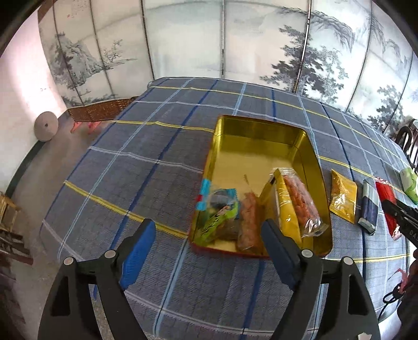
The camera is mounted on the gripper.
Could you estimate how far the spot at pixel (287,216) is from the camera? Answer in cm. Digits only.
14.5
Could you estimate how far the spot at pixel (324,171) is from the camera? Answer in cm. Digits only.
26.5
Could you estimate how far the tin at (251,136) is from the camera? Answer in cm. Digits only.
30.9
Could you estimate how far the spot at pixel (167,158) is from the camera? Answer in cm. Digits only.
28.8
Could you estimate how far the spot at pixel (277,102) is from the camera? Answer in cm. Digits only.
42.6
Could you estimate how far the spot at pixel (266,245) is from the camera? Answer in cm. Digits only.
9.4
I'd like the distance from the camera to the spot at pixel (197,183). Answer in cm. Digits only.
25.5
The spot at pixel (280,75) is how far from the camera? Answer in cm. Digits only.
78.4
